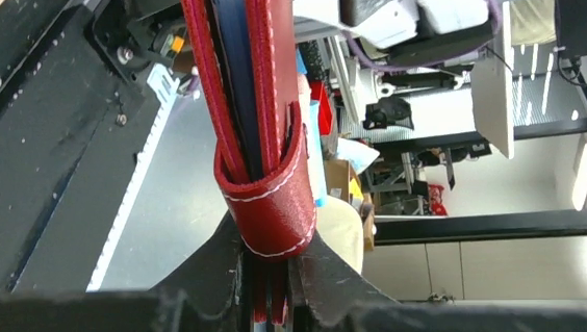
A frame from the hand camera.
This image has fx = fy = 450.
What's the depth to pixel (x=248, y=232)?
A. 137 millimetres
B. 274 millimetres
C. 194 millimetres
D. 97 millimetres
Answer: D
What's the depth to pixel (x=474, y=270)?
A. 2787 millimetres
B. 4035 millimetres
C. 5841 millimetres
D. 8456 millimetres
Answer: B
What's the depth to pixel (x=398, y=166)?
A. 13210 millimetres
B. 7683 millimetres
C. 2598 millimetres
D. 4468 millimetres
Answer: D
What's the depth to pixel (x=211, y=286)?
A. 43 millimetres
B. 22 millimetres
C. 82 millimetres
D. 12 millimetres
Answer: C
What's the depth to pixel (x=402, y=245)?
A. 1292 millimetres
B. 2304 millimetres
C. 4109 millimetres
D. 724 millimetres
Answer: C
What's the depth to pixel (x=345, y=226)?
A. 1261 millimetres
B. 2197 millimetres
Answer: A
